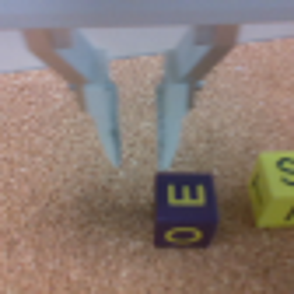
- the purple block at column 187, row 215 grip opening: 32 mm
